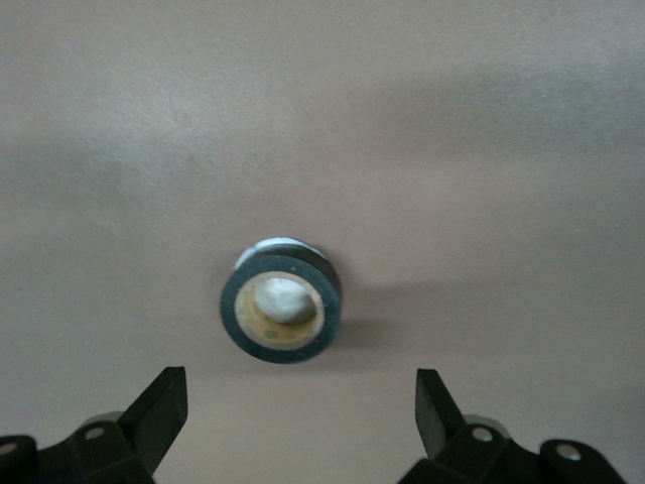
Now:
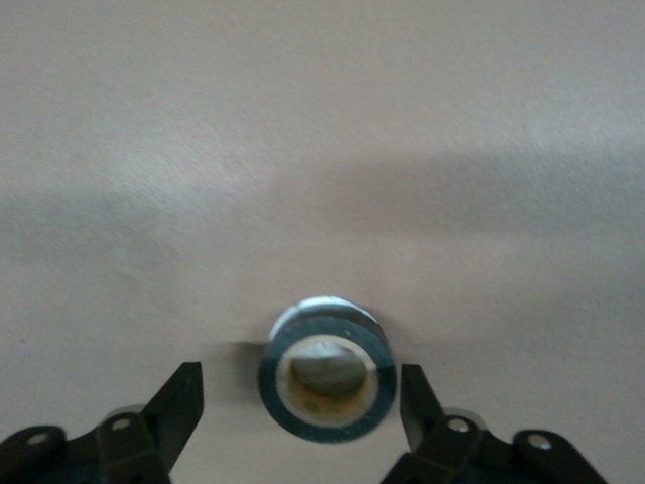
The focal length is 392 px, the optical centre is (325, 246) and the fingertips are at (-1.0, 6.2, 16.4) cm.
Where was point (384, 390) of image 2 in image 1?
[329, 317]
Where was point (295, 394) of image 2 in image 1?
[255, 324]
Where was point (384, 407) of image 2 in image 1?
[331, 332]
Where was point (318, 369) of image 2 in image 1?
[277, 301]
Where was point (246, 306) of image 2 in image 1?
[208, 248]
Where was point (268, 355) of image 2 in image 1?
[226, 291]
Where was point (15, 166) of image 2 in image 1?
out of view
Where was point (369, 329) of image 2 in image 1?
[314, 265]
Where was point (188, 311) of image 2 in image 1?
[158, 255]
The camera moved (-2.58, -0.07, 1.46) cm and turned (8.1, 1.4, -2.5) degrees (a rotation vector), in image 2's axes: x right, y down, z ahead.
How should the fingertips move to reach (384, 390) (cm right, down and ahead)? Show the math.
Same point in image 1: (329, 317)
Lens distortion: small
Corrected for the turn = (329, 317) rotated by (-8.1, -1.4, 2.5) degrees = (315, 376)
Disparity in x = 315 - 384 = -69 px
Pixels from centre = 315 - 325 = -10 px
Depth = (focal length · move right - pixels from centre · move ahead) / disparity = (392 · (-2.58) - (-10) · 1.46) / (-69) = (-1011.36 - (-14.6)) / (-69) = -996.76 / (-69) = 14.4 cm
Right of the camera = (x - centre x) · depth / focal length = (384 - 325) · 14.4 / 392 = 2.2 cm
Down from the camera = (y - centre y) · depth / focal length = (390 - 246) · 14.4 / 392 = 5.3 cm
From the fingertips = (right, down, depth) - fingertips = (2.2, 5.3, 14.4) - (-1.0, 6.2, 16.4) = (3.2, -0.9, -2.0) cm
Would the fingertips close on that exact spot? maybe
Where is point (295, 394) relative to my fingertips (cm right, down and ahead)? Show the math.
Same point in image 1: (255, 324)
Lens distortion: small
Corrected for the turn = (255, 324) rotated by (-8.1, -1.4, 2.5) degrees = (237, 381)
Disparity in x = 237 - 295 = -58 px
Pixels from centre = 237 - 325 = -88 px
Depth = (focal length · move right - pixels from centre · move ahead) / disparity = (392 · (-2.58) - (-88) · 1.46) / (-58) = (-1011.36 - (-128.48)) / (-58) = -882.88 / (-58) = 15.2 cm
Right of the camera = (x - centre x) · depth / focal length = (295 - 325) · 15.2 / 392 = -1.2 cm
Down from the camera = (y - centre y) · depth / focal length = (394 - 246) · 15.2 / 392 = 5.7 cm
From the fingertips = (right, down, depth) - fingertips = (-1.2, 5.7, 15.2) - (-1.0, 6.2, 16.4) = (-0.2, -0.5, -1.2) cm
Would the fingertips close on that exact spot? yes
